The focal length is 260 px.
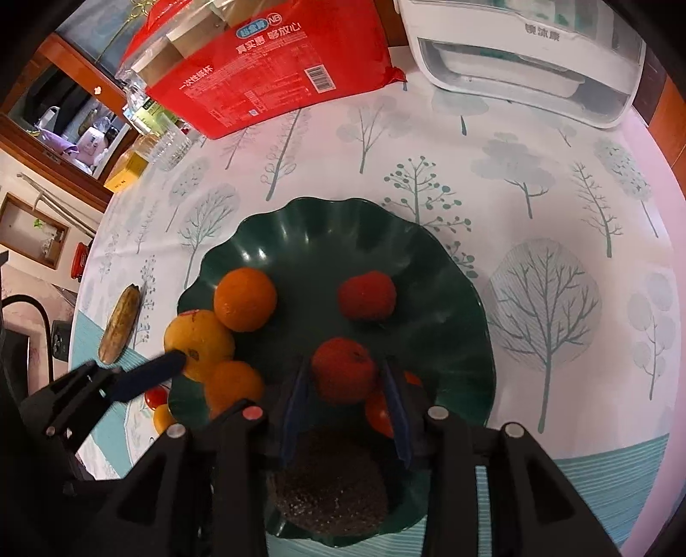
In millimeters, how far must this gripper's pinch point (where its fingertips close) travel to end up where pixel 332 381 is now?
23

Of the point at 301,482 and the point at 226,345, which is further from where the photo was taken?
the point at 226,345

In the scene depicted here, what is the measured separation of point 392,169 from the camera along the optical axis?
0.644 feet

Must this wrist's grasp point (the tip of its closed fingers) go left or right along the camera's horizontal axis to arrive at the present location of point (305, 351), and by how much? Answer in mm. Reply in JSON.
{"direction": "left", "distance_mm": 27}

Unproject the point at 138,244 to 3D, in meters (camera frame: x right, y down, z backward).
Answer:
(-0.321, -0.078, -0.310)

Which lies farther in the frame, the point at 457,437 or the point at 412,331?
the point at 412,331

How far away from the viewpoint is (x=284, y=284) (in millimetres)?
187

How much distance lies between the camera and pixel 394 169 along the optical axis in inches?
7.71

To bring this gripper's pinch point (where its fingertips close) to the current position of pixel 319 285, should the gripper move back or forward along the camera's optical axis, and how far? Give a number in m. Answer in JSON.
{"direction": "forward", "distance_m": 0.049}

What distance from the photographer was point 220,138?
0.310 metres

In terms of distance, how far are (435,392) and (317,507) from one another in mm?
87

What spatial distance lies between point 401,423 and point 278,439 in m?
0.040

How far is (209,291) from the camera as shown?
19.8 cm

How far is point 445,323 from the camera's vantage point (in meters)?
0.136

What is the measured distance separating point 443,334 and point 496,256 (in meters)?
0.068

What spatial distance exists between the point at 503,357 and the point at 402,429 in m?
0.099

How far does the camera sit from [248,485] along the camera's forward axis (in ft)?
0.162

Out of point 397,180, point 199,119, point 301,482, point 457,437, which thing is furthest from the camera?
point 199,119

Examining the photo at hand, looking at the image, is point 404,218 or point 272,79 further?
point 272,79

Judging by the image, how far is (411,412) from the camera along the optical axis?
0.080 m

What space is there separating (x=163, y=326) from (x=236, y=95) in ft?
0.931

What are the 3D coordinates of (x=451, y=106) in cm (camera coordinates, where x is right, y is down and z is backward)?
(10.8, -18.9, -19.7)

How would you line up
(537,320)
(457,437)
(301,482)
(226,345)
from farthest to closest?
(226,345), (537,320), (301,482), (457,437)

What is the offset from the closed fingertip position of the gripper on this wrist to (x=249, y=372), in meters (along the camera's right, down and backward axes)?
(-0.062, 0.013, -0.026)

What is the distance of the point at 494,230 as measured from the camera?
0.515ft

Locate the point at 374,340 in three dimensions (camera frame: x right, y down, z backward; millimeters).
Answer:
(18, 28, -157)

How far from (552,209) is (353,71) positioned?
0.788 feet
